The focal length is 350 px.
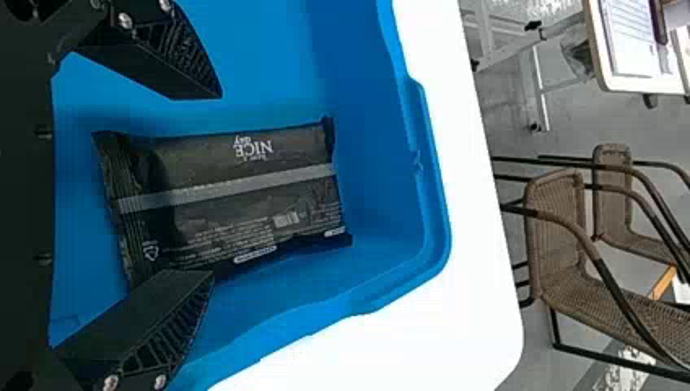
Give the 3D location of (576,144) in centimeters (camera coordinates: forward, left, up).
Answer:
(234.8, -151.5, 33.3)

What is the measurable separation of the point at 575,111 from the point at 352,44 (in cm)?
267.2

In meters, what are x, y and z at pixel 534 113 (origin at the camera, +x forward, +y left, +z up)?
(2.044, -1.070, 0.469)

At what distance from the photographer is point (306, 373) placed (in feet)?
0.82

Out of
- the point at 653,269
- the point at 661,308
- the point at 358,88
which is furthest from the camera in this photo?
the point at 653,269

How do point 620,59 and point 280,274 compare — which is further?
point 620,59

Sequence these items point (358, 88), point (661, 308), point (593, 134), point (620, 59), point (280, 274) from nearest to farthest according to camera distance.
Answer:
point (280, 274)
point (358, 88)
point (620, 59)
point (661, 308)
point (593, 134)

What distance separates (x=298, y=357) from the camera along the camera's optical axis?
24.8 cm

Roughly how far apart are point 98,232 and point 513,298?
0.40 metres

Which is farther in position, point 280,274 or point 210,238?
point 280,274

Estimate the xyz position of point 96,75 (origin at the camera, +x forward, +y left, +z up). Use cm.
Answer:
(18.0, 13.0, 6.1)

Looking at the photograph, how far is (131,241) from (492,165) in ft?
5.86

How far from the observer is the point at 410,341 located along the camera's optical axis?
309 mm

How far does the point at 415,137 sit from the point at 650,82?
1154mm

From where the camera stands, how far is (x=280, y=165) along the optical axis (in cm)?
20.9

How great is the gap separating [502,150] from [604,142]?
1.43 meters

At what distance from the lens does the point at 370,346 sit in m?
0.28

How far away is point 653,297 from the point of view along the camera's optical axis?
304.1 centimetres

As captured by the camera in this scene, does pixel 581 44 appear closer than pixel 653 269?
Yes

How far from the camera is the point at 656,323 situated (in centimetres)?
105.7

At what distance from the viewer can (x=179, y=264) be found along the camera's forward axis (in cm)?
17.6

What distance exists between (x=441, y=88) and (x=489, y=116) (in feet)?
5.07

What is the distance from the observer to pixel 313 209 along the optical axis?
21.9cm
